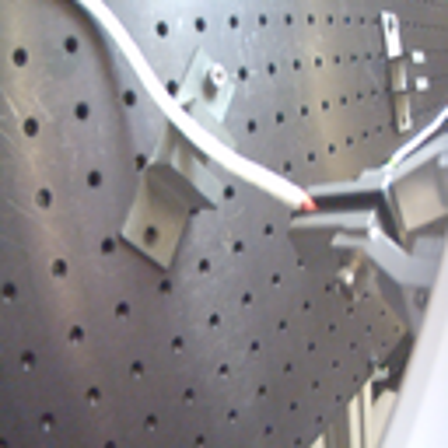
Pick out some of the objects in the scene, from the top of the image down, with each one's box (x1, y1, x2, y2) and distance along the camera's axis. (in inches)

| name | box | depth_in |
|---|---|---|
| gray metal bracket | [382, 10, 430, 133] | 12.6 |
| gray metal bracket | [122, 49, 234, 270] | 6.5 |
| metal screw | [206, 63, 228, 91] | 7.6 |

